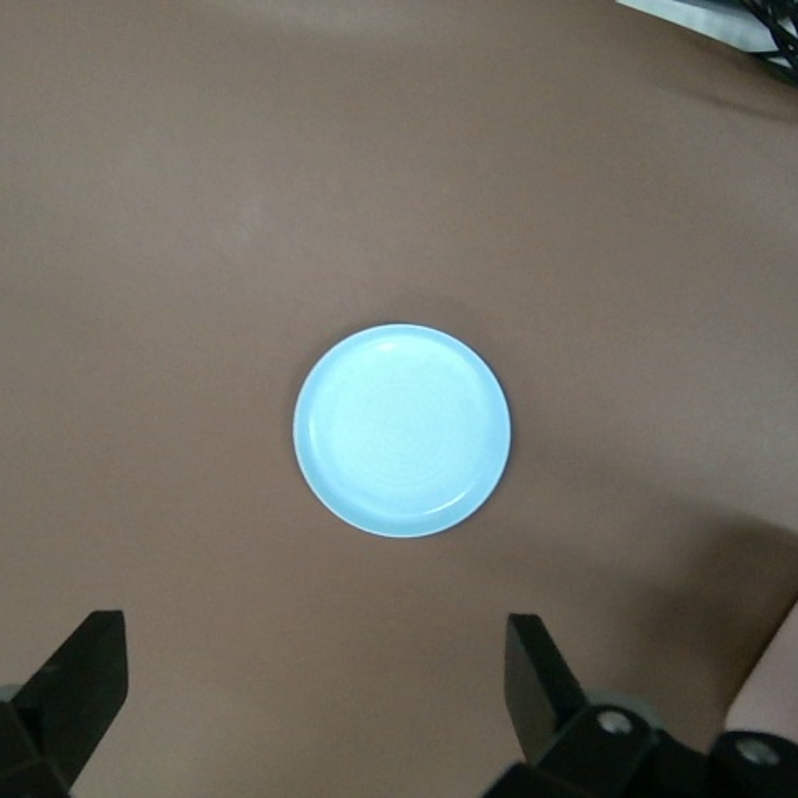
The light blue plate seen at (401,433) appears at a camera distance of 22.3 in.
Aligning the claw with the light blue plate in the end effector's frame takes 1.9 in to the right and 0.1 in up.
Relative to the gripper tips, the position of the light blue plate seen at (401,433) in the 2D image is higher.
